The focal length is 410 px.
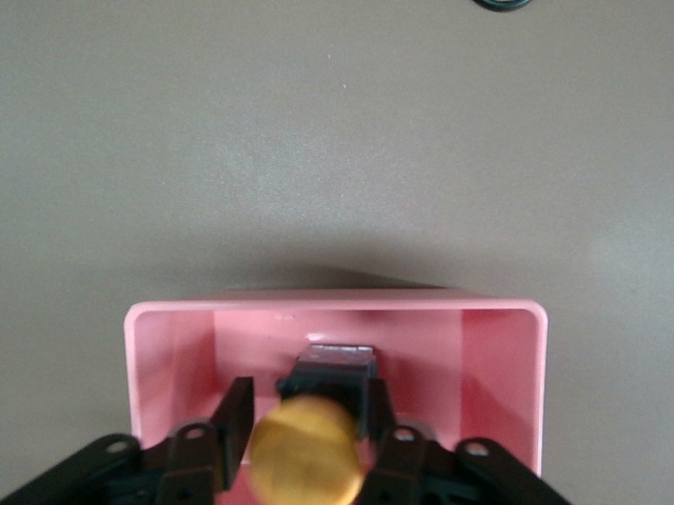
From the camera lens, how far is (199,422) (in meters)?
0.120

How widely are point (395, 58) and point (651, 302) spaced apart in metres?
0.180

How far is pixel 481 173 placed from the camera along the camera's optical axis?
0.664 feet

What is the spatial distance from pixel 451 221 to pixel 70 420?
224 mm

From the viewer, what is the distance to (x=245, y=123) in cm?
20.1

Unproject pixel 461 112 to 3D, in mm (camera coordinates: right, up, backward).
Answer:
(60, 70, -200)

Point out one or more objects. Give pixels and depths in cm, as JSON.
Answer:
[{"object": "yellow button", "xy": [306, 452], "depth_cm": 12.4}, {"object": "pink box", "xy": [167, 337], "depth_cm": 15.9}]

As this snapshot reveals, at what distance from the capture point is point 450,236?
205 millimetres

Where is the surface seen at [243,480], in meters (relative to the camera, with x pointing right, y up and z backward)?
(-0.045, -0.107, -0.192)

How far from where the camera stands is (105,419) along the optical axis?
0.699 feet

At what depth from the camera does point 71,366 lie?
0.211 metres

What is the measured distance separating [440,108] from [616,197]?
0.099 m

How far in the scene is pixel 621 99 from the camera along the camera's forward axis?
19.9 cm

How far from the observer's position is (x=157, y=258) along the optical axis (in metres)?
0.207

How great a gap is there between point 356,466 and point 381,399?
24 millimetres
